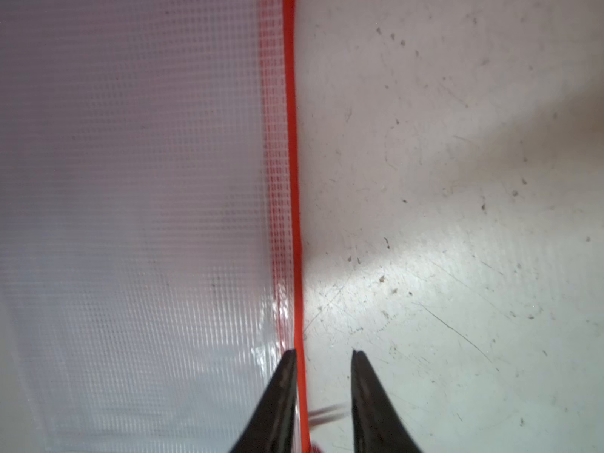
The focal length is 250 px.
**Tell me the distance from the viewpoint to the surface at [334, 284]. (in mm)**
Approximately 138 millimetres

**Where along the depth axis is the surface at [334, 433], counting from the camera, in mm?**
Approximately 164 millimetres

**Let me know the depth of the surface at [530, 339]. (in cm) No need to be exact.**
Approximately 13 centimetres

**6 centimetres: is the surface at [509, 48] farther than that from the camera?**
Yes

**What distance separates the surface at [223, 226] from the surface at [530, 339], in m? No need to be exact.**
Approximately 0.18 metres

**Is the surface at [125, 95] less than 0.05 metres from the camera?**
No

